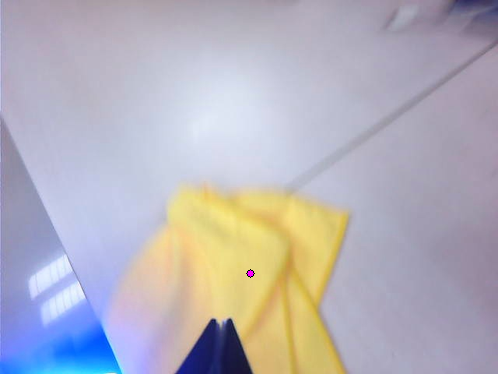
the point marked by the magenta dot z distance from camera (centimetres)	29.4
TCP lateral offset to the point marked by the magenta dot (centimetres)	right 0.3
